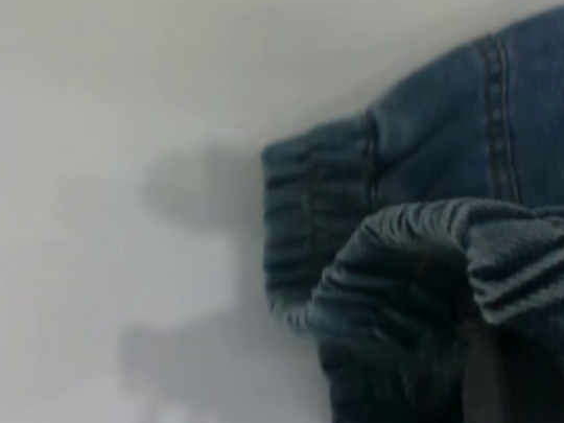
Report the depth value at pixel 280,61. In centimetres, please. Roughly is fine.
26 cm.
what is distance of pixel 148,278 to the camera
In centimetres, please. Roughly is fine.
25 cm.
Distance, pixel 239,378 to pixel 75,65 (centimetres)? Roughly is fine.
14 cm.
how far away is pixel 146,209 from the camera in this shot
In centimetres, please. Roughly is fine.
25 cm.
